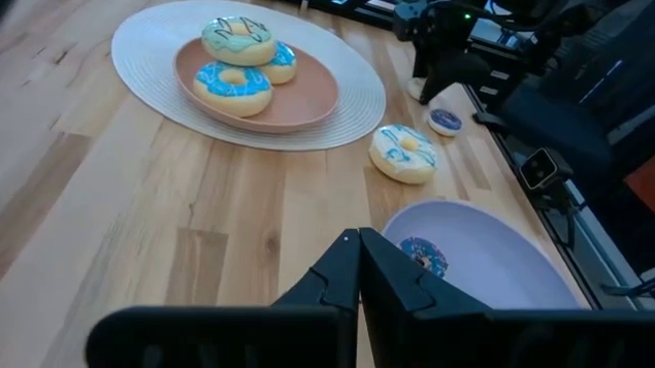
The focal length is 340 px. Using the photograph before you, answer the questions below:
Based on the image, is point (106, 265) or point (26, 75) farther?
point (26, 75)

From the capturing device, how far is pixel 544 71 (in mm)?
815

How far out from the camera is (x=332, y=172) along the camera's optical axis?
361 mm

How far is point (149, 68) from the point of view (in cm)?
39.1

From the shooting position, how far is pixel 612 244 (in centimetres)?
169.4

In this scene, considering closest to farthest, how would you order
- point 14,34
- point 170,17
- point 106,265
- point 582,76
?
point 106,265 → point 14,34 → point 170,17 → point 582,76

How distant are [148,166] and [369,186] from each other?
217 mm

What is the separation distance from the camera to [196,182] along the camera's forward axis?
0.302 metres

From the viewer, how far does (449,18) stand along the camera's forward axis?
43.5 centimetres

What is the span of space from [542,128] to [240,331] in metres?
1.624

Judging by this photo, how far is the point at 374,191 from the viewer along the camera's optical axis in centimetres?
36.1

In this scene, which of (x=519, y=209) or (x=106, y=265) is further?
(x=519, y=209)

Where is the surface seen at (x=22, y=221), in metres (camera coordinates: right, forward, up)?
(-0.217, 0.236, -0.026)

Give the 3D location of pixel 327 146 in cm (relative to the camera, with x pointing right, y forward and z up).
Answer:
(0.0, 38.5, 4.3)

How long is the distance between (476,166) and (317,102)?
230 mm

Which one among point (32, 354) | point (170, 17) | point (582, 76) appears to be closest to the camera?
point (32, 354)

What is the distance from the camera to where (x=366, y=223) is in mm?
326

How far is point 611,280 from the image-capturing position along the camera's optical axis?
1.649 m

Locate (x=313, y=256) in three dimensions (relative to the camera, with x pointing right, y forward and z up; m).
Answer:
(-0.012, 0.284, -0.061)

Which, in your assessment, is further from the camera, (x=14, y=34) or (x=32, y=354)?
(x=14, y=34)

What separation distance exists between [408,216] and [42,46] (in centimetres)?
43.3

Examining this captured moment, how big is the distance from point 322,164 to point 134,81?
0.226 meters

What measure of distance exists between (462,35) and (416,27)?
68 mm
